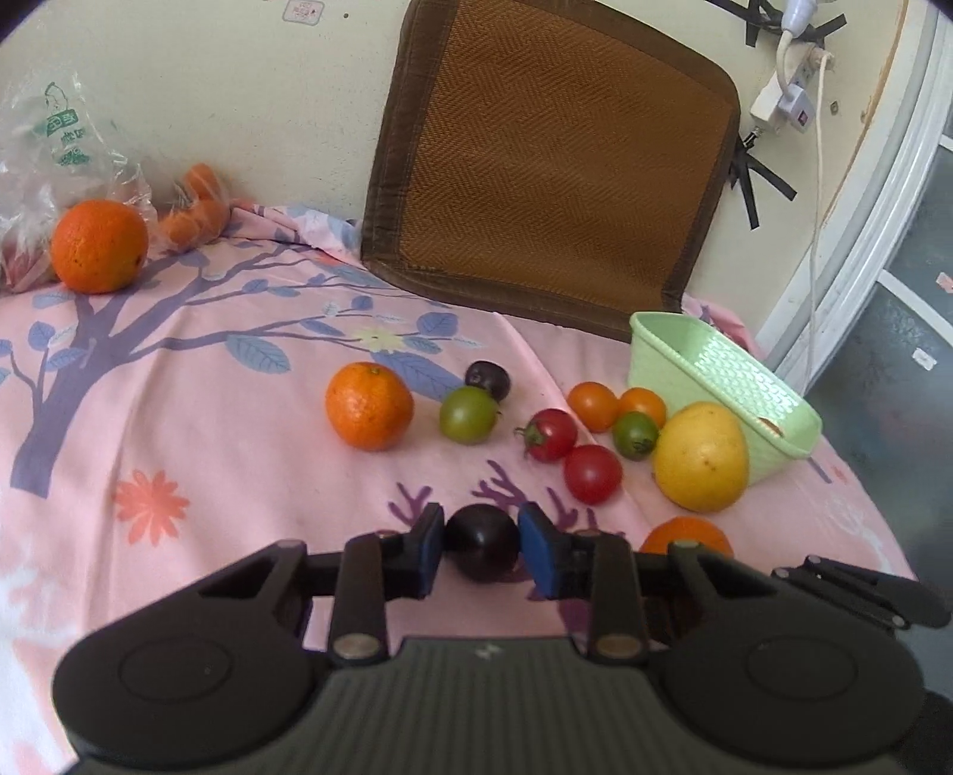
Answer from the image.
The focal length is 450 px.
Horizontal move in the image needed to bring the pink cloth near column 167, row 437 to the green tomato near column 468, row 412: right.
In the photo, the pink cloth near column 167, row 437 appears, relative to the light green basket near column 676, row 362, more to the left.
the depth move for the light green basket near column 676, row 362 to reach the pink cloth near column 167, row 437, relative to the camera, is closer
